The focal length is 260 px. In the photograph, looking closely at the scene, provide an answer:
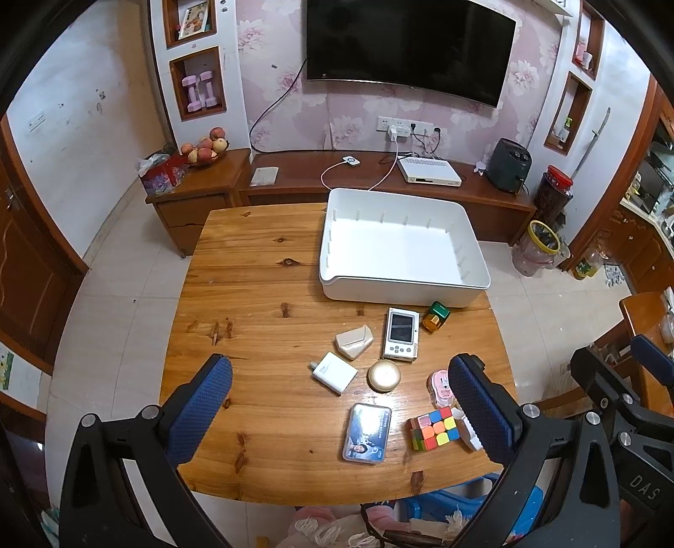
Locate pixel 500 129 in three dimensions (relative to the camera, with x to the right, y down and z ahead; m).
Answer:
(0.995, -0.938, 1.151)

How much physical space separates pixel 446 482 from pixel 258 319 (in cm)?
42.0

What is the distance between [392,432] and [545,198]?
64.63 inches

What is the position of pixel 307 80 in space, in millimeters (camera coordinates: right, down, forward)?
(-146, -961, 956)

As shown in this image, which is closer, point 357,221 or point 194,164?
point 357,221

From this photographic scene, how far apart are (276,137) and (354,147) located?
1.472 feet

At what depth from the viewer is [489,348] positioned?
0.415 m

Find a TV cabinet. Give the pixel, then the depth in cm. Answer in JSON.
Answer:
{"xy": [387, 186], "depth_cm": 115.7}

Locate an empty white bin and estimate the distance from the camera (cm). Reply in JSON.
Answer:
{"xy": [402, 291], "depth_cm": 41.8}

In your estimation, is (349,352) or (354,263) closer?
(349,352)

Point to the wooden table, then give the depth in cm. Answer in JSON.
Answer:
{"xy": [253, 295], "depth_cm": 46.5}

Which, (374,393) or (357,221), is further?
(357,221)

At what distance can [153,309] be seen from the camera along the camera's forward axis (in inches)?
44.19

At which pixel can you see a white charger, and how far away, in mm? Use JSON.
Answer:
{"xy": [335, 372], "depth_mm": 365}

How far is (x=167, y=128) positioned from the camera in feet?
6.112

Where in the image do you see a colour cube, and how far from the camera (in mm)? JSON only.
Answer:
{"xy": [434, 428], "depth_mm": 294}

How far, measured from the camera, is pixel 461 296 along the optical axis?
0.423 m

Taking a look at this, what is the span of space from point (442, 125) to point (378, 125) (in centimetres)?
37.7

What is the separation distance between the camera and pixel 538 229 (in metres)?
1.224

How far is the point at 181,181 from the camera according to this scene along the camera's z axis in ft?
3.259

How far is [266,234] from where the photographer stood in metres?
0.555

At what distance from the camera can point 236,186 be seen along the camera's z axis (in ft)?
3.522

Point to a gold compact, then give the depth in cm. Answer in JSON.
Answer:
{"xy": [384, 375], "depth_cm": 37.3}
